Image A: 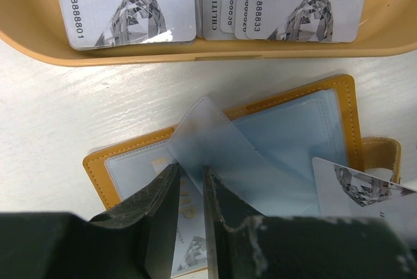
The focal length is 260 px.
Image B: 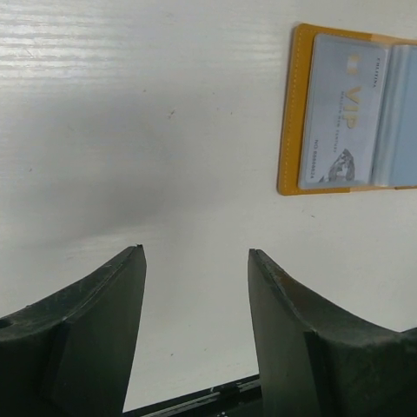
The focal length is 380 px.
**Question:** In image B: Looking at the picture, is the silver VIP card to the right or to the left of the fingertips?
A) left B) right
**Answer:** B

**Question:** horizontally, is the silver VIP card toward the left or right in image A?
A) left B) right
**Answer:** A

